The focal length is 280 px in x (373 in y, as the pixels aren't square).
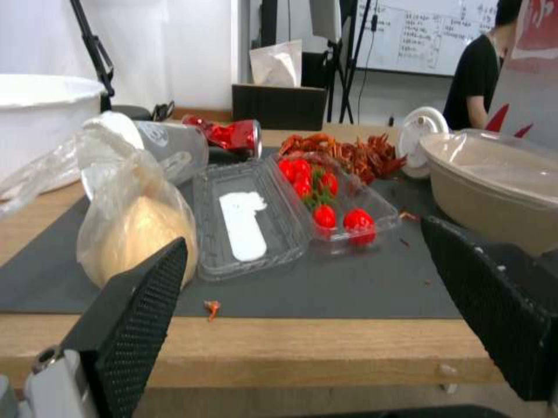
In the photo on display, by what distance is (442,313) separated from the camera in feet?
0.771

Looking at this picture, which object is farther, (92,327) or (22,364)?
(22,364)

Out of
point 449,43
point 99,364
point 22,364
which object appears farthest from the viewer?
point 449,43

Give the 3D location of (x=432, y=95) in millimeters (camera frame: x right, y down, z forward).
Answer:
(1558, -882, 2817)

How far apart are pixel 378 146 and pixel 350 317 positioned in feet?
1.180

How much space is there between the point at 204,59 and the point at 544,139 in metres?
0.687

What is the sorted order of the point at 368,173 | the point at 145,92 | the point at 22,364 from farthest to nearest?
the point at 145,92
the point at 368,173
the point at 22,364

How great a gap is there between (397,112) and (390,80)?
26.4 centimetres

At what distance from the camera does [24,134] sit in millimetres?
331

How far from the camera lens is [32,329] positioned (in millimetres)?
208

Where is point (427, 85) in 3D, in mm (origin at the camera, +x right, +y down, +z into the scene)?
(1483, -943, 2775)

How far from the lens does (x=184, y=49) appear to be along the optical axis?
70.6 cm

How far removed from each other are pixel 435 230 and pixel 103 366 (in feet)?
0.356

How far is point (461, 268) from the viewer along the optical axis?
3.49 inches

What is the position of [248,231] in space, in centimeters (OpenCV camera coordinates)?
(-3.2, 1.6, 30.8)

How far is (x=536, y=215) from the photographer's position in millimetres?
269

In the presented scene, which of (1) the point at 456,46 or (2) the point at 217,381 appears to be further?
(1) the point at 456,46

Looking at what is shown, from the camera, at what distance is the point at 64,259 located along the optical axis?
0.882ft

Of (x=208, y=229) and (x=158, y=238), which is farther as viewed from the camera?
(x=208, y=229)

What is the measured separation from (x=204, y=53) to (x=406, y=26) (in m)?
2.360

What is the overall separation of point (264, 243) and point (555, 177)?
341 mm

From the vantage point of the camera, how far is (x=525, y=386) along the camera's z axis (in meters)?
0.069

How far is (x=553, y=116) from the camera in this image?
39.9 cm
